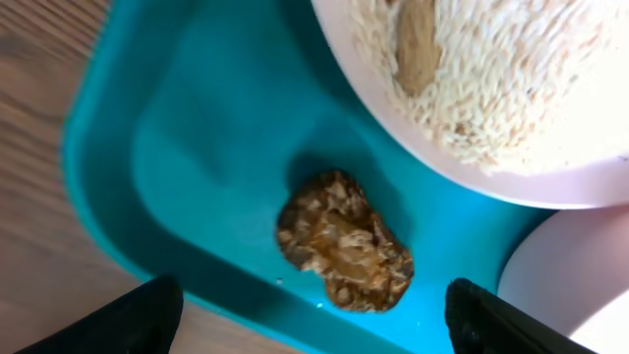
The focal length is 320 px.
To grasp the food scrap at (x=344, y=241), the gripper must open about thirty-two millimetres.
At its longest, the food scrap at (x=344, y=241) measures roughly fifty-nine millimetres.
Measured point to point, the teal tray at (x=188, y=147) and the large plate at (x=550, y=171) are one hundred thirty-five millimetres apart.
